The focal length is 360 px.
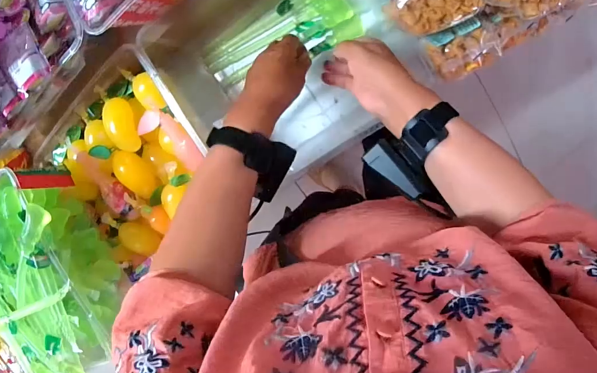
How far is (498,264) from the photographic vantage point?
0.705ft

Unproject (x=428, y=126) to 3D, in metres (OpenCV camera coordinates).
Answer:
(0.122, -0.058, 0.317)

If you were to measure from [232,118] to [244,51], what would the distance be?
0.234 meters

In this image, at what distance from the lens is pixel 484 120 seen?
1.226 metres

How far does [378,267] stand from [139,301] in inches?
7.74

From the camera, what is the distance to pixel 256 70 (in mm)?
403

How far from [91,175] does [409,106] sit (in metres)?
0.460

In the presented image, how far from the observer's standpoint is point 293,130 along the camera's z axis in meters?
0.573

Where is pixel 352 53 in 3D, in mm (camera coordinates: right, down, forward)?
(57, -148, 370)

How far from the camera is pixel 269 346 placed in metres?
0.204

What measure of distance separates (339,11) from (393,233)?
369 mm

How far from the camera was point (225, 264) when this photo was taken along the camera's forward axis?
311 mm

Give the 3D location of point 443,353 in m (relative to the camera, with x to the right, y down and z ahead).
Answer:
(0.075, 0.087, 0.159)

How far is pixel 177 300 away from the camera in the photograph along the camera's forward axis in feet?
0.864

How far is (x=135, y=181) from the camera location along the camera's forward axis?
1.642 ft

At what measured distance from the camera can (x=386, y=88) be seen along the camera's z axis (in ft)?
1.146
